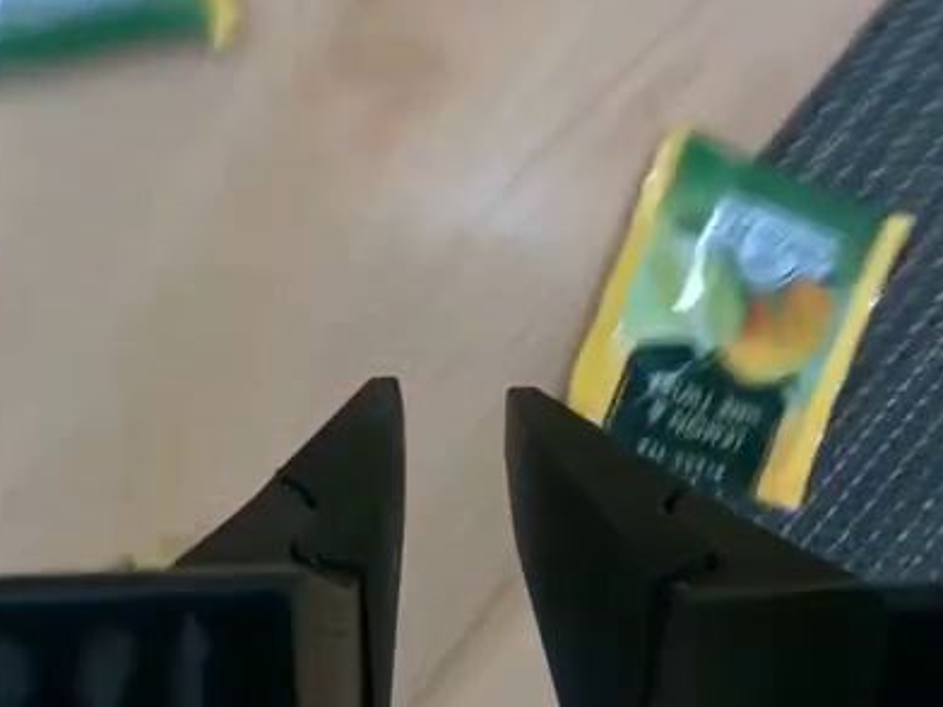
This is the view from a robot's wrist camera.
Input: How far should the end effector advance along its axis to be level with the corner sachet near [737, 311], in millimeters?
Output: 80
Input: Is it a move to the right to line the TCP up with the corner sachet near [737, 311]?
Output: yes
